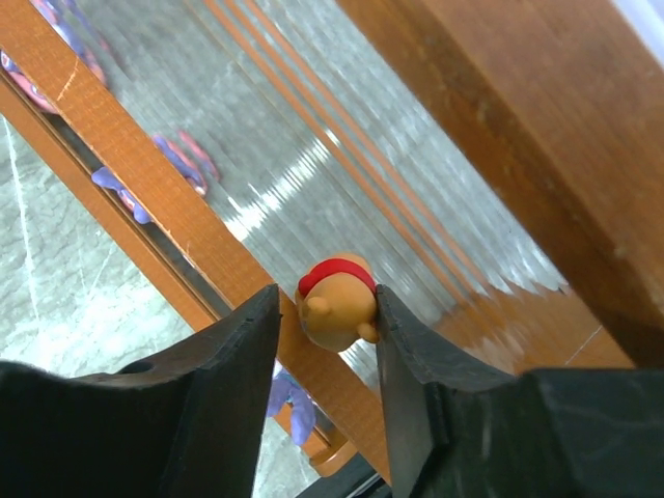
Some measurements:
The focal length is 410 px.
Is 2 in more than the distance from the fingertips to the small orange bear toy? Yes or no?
yes
